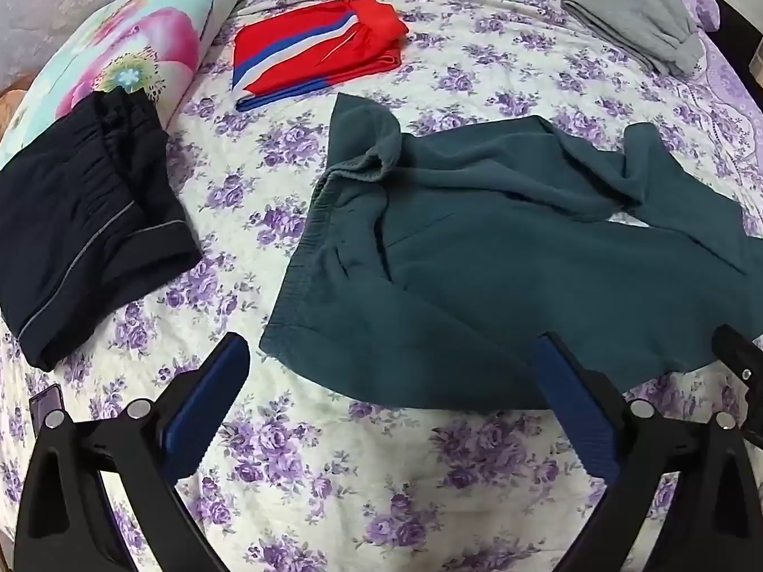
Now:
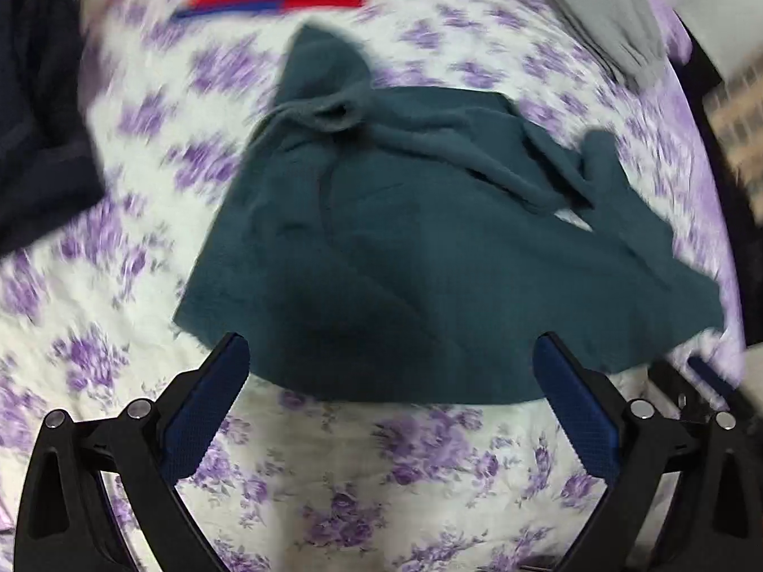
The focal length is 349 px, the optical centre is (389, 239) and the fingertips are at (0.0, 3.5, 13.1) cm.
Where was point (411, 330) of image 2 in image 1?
[463, 341]
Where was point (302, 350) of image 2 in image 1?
[366, 365]
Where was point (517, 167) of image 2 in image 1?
[558, 181]
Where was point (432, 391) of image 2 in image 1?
[489, 397]
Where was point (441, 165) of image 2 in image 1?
[482, 194]
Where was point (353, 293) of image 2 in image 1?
[410, 315]
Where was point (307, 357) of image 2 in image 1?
[370, 371]
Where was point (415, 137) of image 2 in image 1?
[454, 173]
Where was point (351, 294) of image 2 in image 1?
[408, 315]
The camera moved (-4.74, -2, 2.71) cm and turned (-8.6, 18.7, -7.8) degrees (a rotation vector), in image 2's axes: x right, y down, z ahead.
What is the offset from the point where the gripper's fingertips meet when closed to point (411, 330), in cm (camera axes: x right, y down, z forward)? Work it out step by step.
Match in image 1: (463, 341)
Lens distortion: small
Corrected for the turn = (463, 341) rotated by (8.6, -18.7, 7.8) degrees = (337, 286)
Shift in x = 337 - 411 = -74 px
Pixels from centre = 337 - 389 = -52 px
Depth = (focal length * move right - pixels from centre * move ahead) / shift = (349 * (-4.74) - (-52) * 2.71) / (-74) = (-1654.26 - (-140.92)) / (-74) = -1513.34 / (-74) = 20.5 cm
Right of the camera: about 1.3 cm
Down from the camera: about 5.5 cm
From the fingertips = (right, down, depth) - fingertips = (1.3, 5.5, 20.5) - (0.0, 3.5, 13.1) = (1.3, 2.0, 7.4) cm
Between the fingers? no
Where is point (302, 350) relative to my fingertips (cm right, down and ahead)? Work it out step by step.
Match in image 1: (366, 365)
Lens distortion: small
Corrected for the turn = (366, 365) rotated by (8.6, -18.7, 7.8) degrees = (234, 304)
Shift in x = 234 - 302 = -68 px
Pixels from centre = 234 - 389 = -155 px
Depth = (focal length * move right - pixels from centre * move ahead) / shift = (349 * (-4.74) - (-155) * 2.71) / (-68) = (-1654.26 - (-420.05)) / (-68) = -1234.21 / (-68) = 18.2 cm
Right of the camera: about -4.8 cm
Down from the camera: about 6.1 cm
From the fingertips = (right, down, depth) - fingertips = (-4.8, 6.1, 18.2) - (0.0, 3.5, 13.1) = (-4.8, 2.6, 5.1) cm
Between the fingers? no
